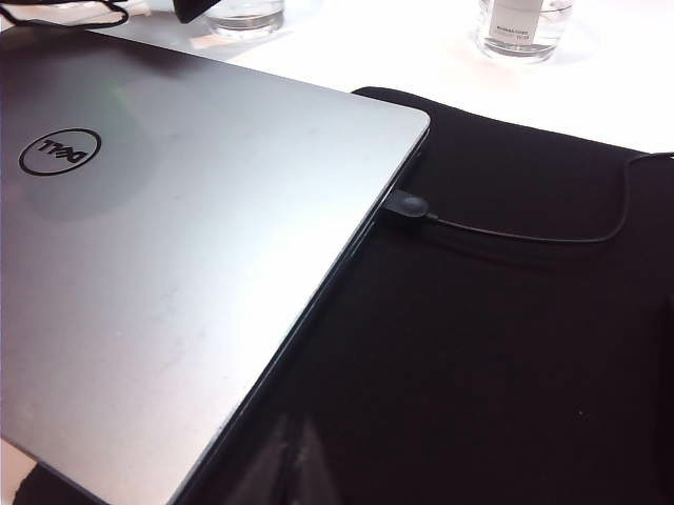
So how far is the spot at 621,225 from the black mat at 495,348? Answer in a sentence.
Measured in 3D, the distance from the spot at 621,225 to the black mat at 495,348 is 10.0 centimetres.

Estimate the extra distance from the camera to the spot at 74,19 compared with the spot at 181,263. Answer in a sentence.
Along the optical axis, the spot at 74,19 is offset behind the spot at 181,263 by 21.2 centimetres.

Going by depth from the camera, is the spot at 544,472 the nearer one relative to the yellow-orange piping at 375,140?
I can't spot any yellow-orange piping.

